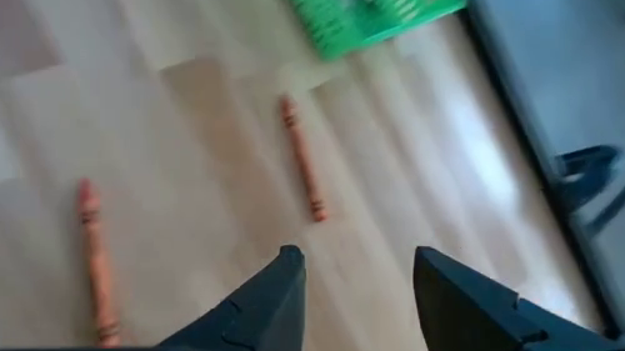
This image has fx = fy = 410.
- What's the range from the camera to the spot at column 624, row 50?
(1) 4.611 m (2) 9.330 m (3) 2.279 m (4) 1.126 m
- (3)
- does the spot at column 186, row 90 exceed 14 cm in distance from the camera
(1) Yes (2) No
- (1)
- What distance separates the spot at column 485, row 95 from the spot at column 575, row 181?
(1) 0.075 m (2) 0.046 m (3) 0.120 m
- (3)
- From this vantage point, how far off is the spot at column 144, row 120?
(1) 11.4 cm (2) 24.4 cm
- (2)
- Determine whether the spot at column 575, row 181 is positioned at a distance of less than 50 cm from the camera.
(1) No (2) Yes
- (2)
